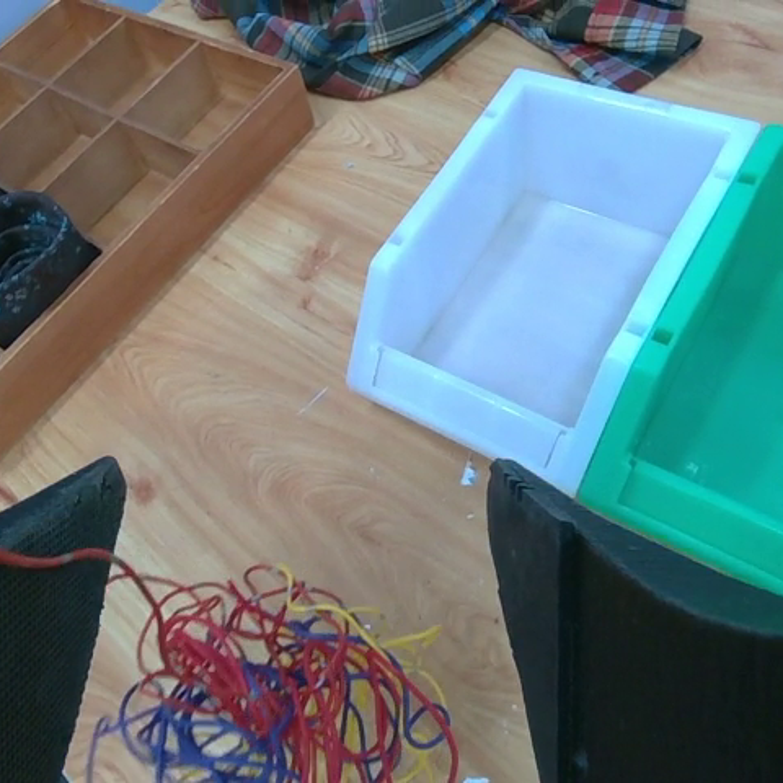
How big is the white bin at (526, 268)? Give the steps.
True size ~ 18.3 cm
Edges: (444, 434), (616, 93)
Apparent size = sqrt((616 - 444)**2 + (434 - 93)**2) = 382 px
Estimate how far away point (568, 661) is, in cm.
9.8
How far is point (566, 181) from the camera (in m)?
0.39
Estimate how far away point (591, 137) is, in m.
0.36
